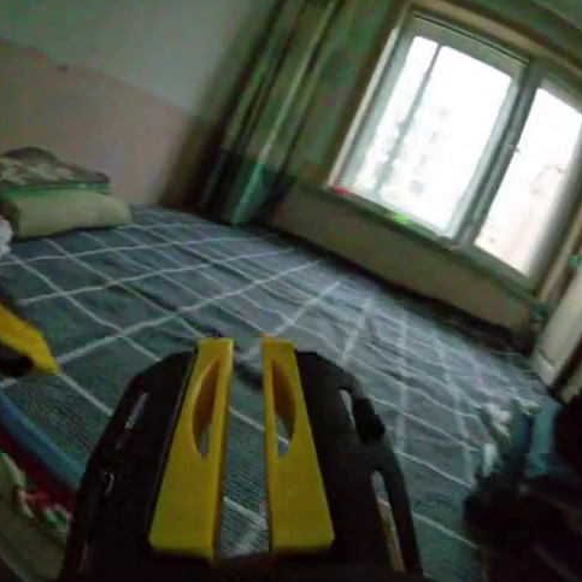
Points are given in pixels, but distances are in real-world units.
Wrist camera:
The spot at (62, 82) lies at a distance from the spot at (458, 394) of about 72 inches.
Of the spot at (407, 87) and the spot at (62, 82), the shallower in depth is the spot at (62, 82).
The distance between the lens and the spot at (364, 199) is 87 inches.
In this photo, of the spot at (452, 431) and the spot at (12, 274), the one closer to the camera is the spot at (12, 274).
